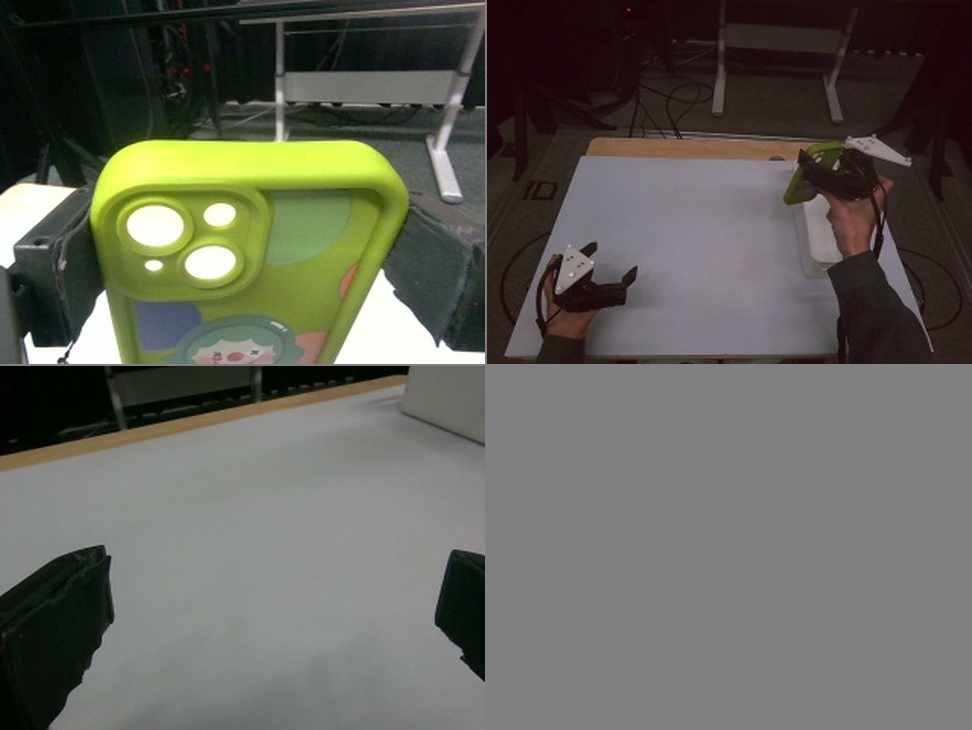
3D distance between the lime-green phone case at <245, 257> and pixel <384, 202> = 0.03 meters
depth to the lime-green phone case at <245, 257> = 0.08 meters
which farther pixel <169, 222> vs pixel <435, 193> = Pixel <435, 193>
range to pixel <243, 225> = 0.08 meters
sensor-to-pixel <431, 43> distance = 1.73 meters
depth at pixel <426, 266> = 0.08 meters
